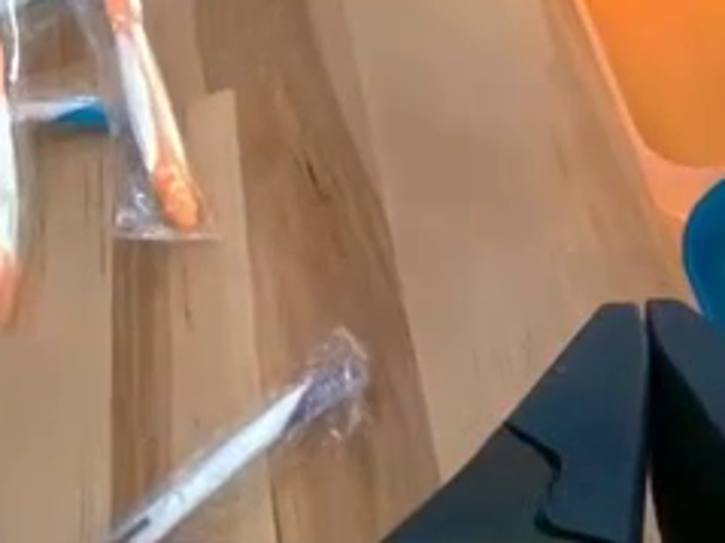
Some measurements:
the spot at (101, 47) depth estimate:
0.38m
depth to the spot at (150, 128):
0.34m
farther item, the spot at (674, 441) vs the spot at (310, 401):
the spot at (310, 401)
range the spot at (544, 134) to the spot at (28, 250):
0.17m
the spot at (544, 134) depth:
0.29m
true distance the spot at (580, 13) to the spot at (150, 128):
0.15m
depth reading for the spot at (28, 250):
0.34m
